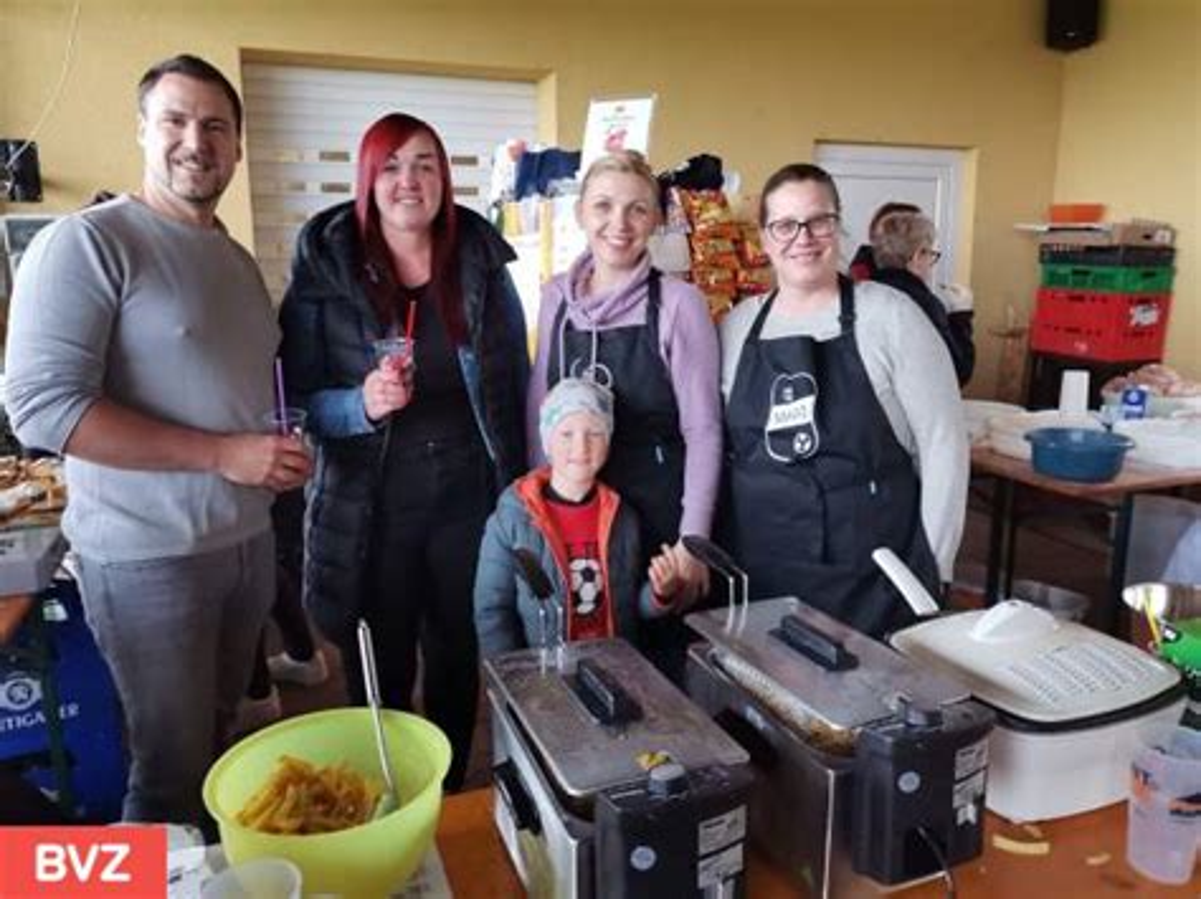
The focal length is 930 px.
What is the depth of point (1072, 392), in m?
3.383
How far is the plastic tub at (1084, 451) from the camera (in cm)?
289.6
